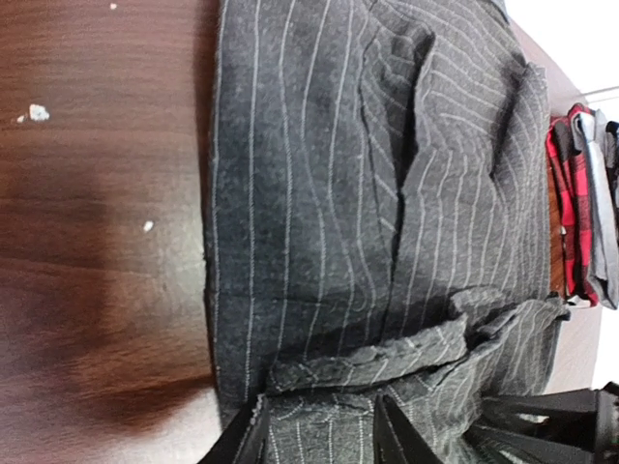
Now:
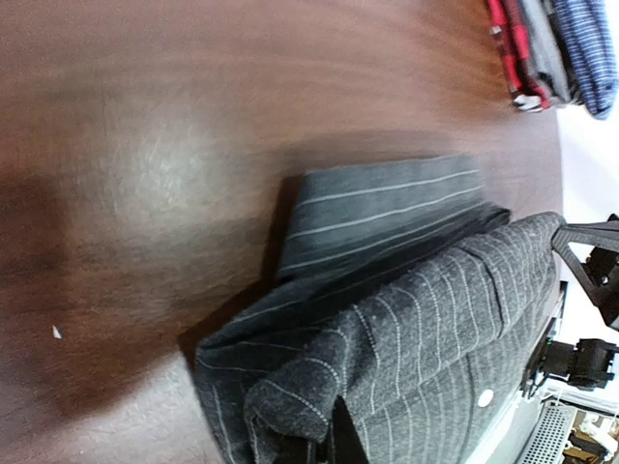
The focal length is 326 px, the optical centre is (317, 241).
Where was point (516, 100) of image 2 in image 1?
[570, 300]
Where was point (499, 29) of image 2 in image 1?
[566, 231]
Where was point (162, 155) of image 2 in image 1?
out of view
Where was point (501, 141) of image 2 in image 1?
hidden
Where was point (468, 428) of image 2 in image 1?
out of view
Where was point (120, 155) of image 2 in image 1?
out of view
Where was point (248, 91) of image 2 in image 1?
out of view
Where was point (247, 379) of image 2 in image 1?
out of view
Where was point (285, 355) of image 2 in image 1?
out of view
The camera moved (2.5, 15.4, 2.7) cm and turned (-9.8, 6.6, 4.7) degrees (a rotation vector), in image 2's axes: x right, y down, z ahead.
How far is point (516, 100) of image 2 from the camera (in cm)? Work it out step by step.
Match in image 1: (570, 300)
Lens distortion: too large to triangulate
Estimated depth ≈ 30.1 cm
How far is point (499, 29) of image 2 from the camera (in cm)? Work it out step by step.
Match in image 1: (566, 231)
Lens distortion: too large to triangulate
Estimated depth ≈ 26.8 cm
